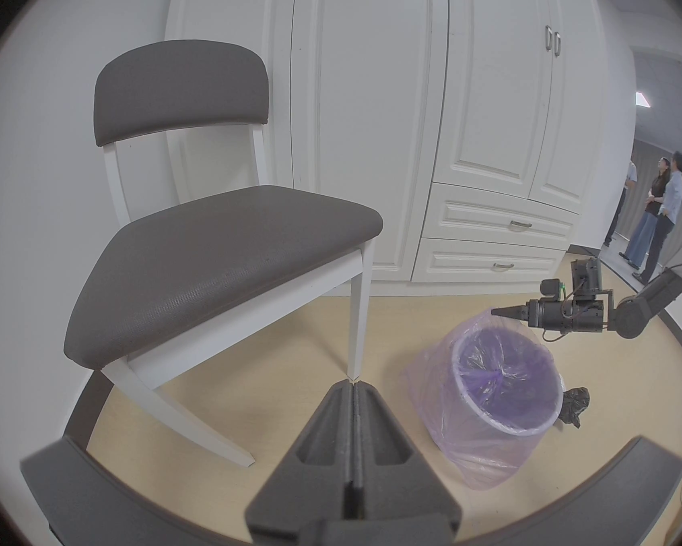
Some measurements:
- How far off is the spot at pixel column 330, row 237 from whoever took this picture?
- 22.4 cm
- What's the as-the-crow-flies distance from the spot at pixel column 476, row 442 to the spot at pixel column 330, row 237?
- 34.8 cm
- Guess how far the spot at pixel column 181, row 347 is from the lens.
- 15.4 cm
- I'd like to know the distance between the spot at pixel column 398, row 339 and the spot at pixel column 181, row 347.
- 59.9 cm
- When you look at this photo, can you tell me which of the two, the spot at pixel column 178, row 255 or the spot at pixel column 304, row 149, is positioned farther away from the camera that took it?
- the spot at pixel column 304, row 149
